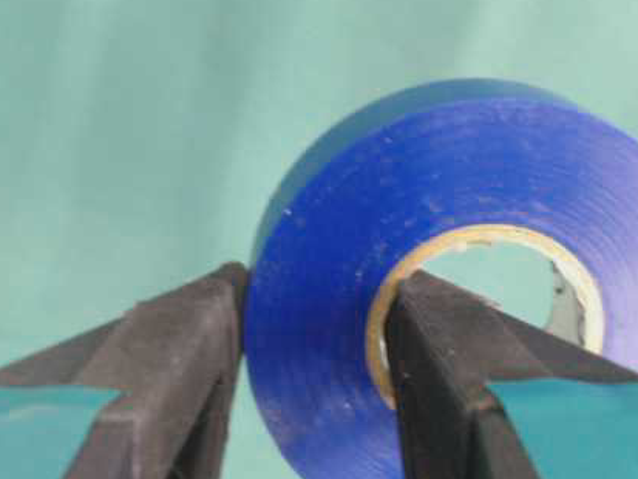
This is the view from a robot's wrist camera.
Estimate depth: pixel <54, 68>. Maybe 23 cm.
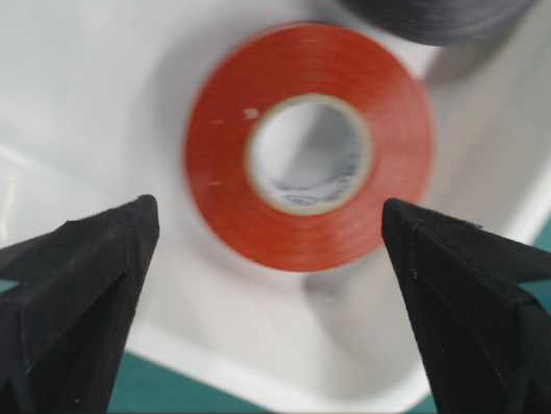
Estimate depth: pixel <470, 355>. Maybe 13 cm.
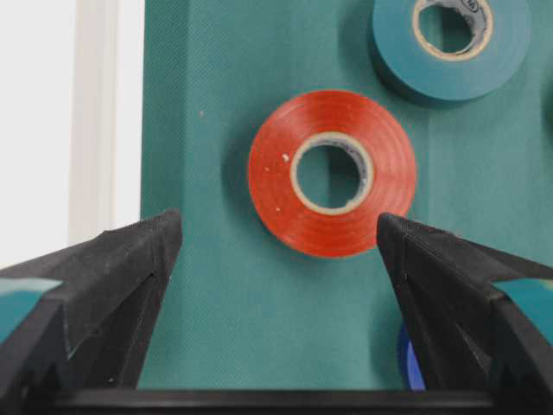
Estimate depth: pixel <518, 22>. Maybe 25 cm.
